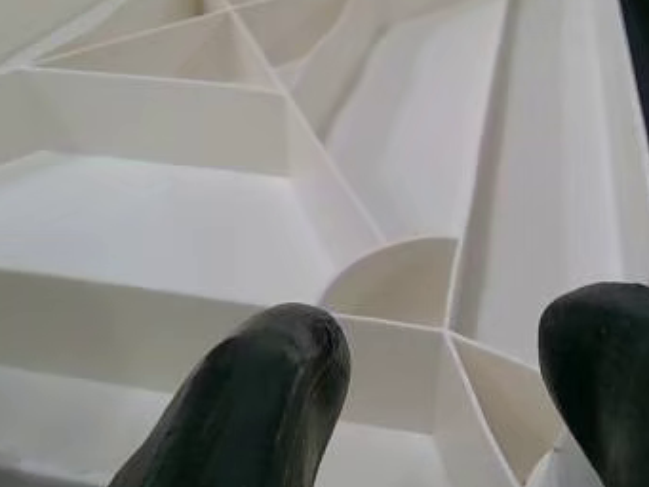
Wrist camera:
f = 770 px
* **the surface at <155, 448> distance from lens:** 0.07 metres
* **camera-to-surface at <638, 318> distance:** 0.08 metres
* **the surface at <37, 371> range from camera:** 0.17 metres
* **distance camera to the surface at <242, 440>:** 0.07 metres
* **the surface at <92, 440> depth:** 0.16 metres
